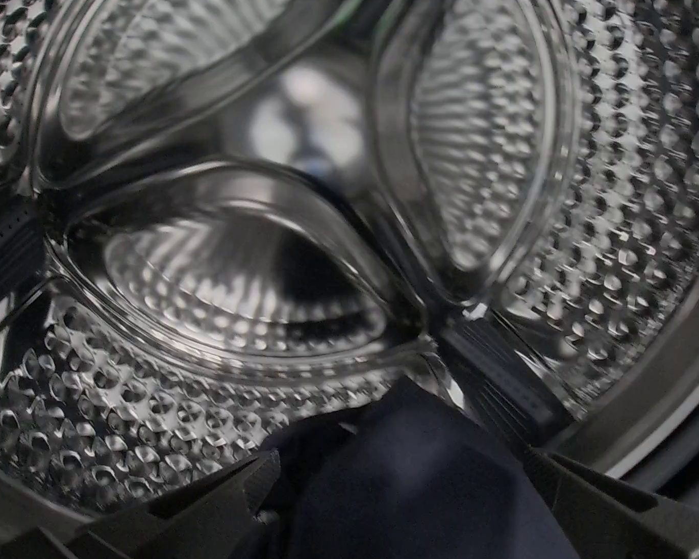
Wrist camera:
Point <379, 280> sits 0.25 metres from the camera.
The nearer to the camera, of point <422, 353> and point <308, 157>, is point <308, 157>.
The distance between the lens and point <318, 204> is 0.20 metres.
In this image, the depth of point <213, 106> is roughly 0.15 metres.
